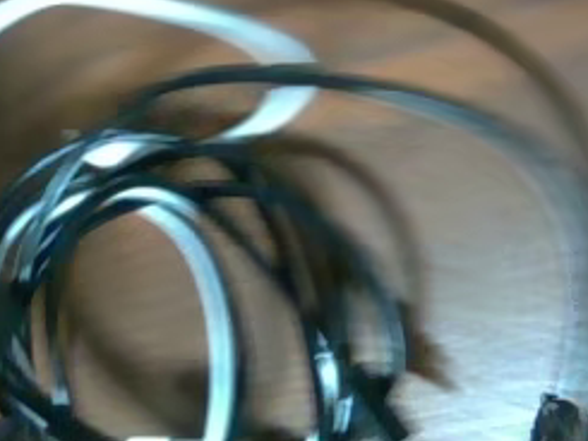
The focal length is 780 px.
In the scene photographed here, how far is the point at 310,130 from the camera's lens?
21.2 cm

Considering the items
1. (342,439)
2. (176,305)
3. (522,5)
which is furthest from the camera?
(176,305)

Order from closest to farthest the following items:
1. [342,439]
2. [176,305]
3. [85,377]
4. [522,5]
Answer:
[522,5] → [342,439] → [176,305] → [85,377]

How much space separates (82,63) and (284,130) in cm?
7.5

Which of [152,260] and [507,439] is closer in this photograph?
[507,439]

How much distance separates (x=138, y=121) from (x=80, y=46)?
0.107 feet

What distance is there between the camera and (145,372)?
25.1 cm

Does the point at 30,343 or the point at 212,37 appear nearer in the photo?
the point at 212,37

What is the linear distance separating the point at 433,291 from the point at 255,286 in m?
0.053

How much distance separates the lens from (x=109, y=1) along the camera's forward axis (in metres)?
0.236

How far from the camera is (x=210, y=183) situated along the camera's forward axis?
0.226 meters

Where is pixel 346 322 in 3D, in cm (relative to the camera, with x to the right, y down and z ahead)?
(1.4, 2.8, 21.5)

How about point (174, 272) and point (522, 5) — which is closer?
point (522, 5)

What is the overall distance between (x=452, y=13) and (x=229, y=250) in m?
0.092

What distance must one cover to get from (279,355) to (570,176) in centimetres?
9.5

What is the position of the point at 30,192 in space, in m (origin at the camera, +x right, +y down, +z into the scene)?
(-0.084, -0.009, 0.244)

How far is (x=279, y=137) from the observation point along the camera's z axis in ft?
0.711

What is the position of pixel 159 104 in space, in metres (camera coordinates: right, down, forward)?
(-0.041, -0.035, 0.233)

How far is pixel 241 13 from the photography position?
0.710ft

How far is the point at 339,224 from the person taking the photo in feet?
0.696

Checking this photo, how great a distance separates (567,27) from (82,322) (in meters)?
0.175

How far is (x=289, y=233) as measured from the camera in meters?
0.219

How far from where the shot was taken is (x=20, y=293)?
0.809ft
